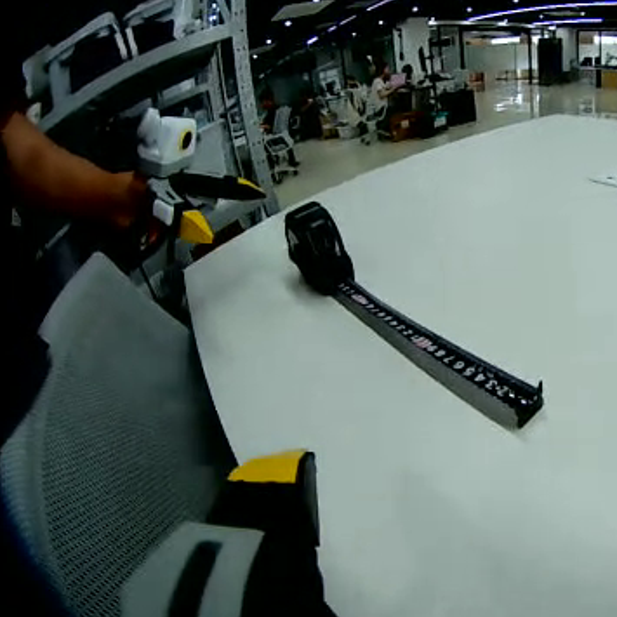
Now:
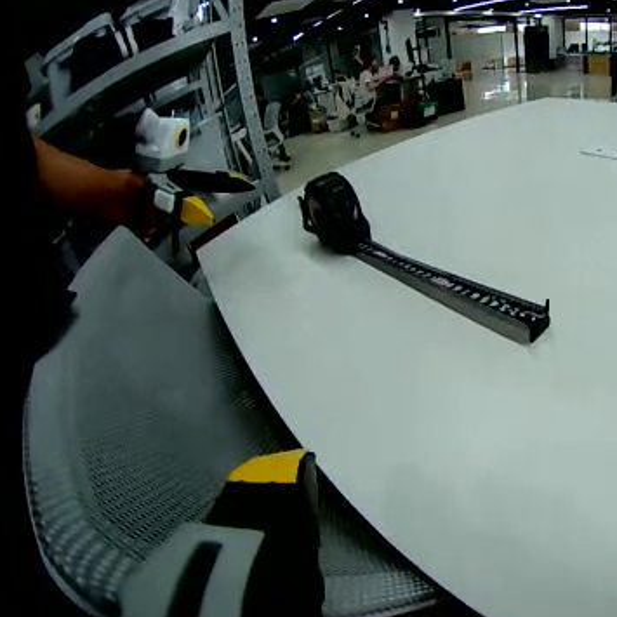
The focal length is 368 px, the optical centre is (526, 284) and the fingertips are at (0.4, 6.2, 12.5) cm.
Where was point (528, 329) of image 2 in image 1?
[517, 414]
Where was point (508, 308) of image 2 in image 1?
[495, 385]
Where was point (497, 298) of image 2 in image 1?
[484, 370]
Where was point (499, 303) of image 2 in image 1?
[486, 377]
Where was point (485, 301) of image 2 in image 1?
[470, 374]
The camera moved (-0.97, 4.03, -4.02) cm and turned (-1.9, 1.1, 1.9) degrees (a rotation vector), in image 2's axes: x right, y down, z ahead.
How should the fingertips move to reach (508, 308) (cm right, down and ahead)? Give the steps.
Same point in image 1: (495, 385)
Lens distortion: small
Without the rotation = (495, 385) rotated by (1.9, -1.1, -1.9) degrees = (491, 373)
Disparity in y = 373 − 308 = 65 px
Pixels from centre = 373 − 284 = 89 px
Depth = (focal length × move down − pixels from centre × move ahead) ÷ disparity = (368 × 4.03 − 89 × (-4.02)) ÷ 65 = (1483.04 − (-357.78)) ÷ 65 = 1840.82 ÷ 65 = 28.3 cm
Right of the camera = (x − centre x) × depth ÷ focal length = (508 − 526) × 28.3 ÷ 368 = -1.4 cm
Down from the camera = (y − centre y) × depth ÷ focal length = (308 − 284) × 28.3 ÷ 368 = 1.8 cm
Offset = (right, down, depth) − fingertips = (-1.4, 1.8, 28.3) − (0.4, 6.2, 12.5) = (-1.8, -4.4, 15.8) cm
If I closed now, would that point be between the fingertips? no
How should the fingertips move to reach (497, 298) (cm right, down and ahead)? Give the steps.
Same point in image 1: (484, 370)
Lens distortion: small
Without the rotation = (484, 370) rotated by (1.9, -1.1, -1.9) degrees = (480, 359)
Disparity in y = 359 − 298 = 61 px
Pixels from centre = 359 − 284 = 75 px
Depth = (focal length × move down − pixels from centre × move ahead) ÷ disparity = (368 × 4.03 − 75 × (-4.02)) ÷ 61 = (1483.04 − (-301.5)) ÷ 61 = 1784.54 ÷ 61 = 29.3 cm
Right of the camera = (x − centre x) × depth ÷ focal length = (497 − 526) × 29.3 ÷ 368 = -2.3 cm
Down from the camera = (y − centre y) × depth ÷ focal length = (298 − 284) × 29.3 ÷ 368 = 1.1 cm
Offset = (right, down, depth) − fingertips = (-2.3, 1.1, 29.3) − (0.4, 6.2, 12.5) = (-2.7, -5.1, 16.8) cm
If I closed now, would that point be between the fingertips? no
